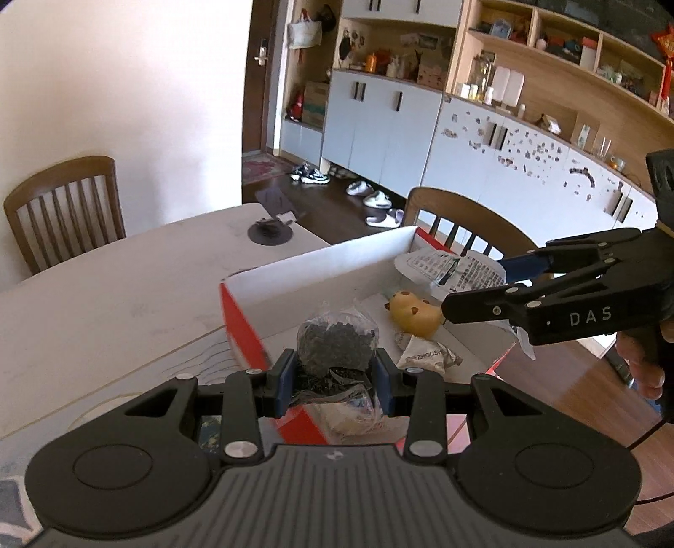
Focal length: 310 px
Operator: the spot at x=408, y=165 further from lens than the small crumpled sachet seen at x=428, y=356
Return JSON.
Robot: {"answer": true}
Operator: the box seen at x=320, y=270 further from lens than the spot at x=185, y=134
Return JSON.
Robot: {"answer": false}
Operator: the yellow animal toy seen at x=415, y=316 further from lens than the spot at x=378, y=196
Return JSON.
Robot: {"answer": false}
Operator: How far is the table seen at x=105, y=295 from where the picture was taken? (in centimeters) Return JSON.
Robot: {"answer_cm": 38.2}
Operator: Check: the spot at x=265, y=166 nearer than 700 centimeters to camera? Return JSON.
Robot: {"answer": true}
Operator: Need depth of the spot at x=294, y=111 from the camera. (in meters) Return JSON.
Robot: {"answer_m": 2.593}
